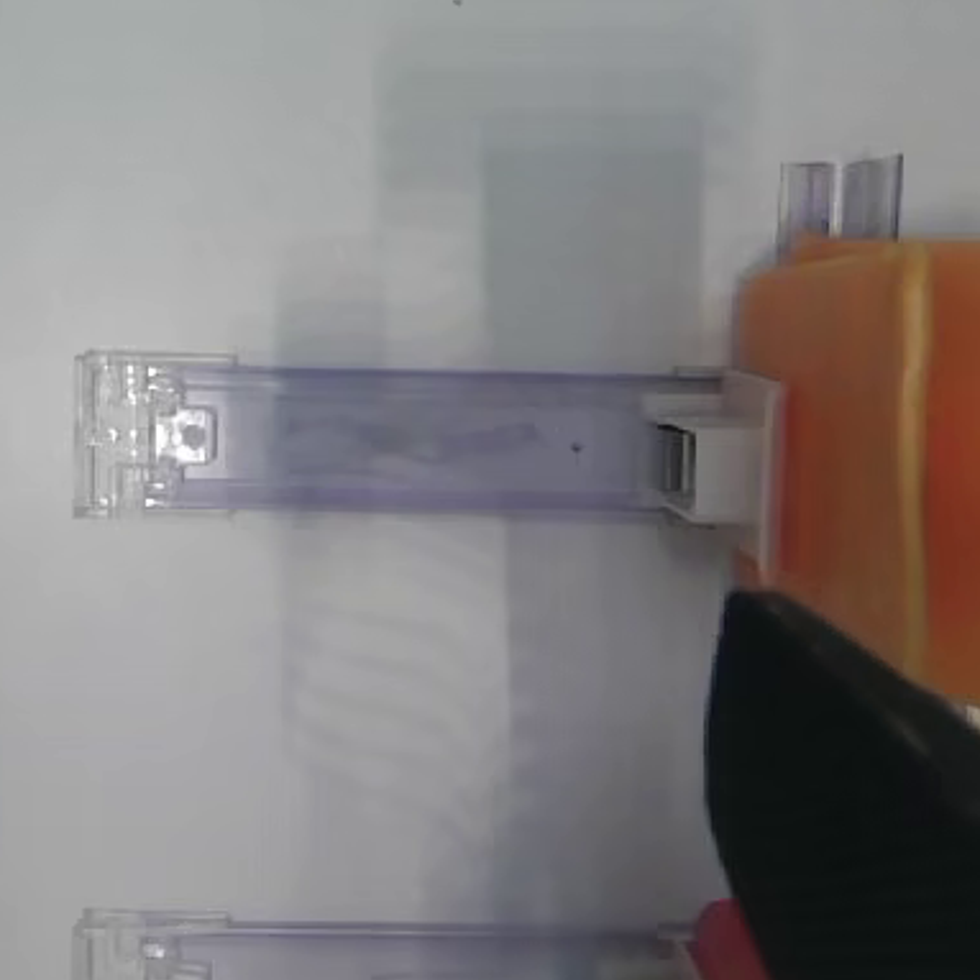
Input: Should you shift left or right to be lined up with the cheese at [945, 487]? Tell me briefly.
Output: From what I can see, right.
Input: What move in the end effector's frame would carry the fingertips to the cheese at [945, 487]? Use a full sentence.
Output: It's 10.1 centimeters right, 2.7 centimeters down and 8.3 centimeters forward in the gripper's frame.
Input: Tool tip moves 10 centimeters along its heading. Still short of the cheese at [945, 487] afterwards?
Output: no
